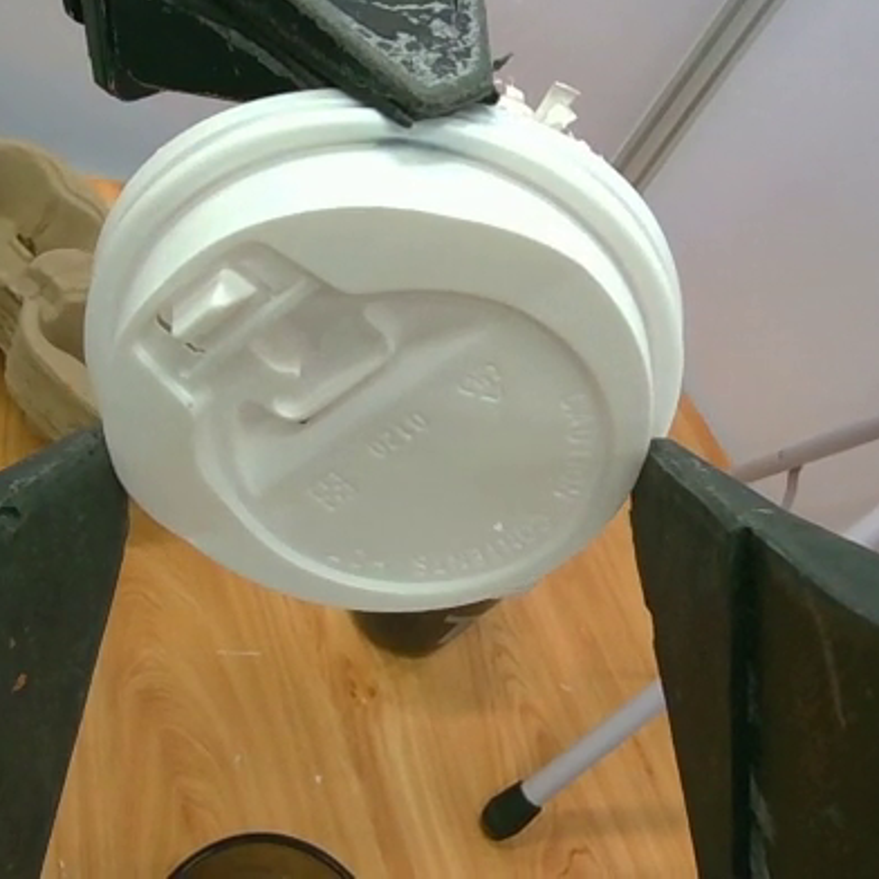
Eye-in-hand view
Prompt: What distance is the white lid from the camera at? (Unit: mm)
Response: Around 128 mm

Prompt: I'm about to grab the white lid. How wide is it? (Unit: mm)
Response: Around 83 mm

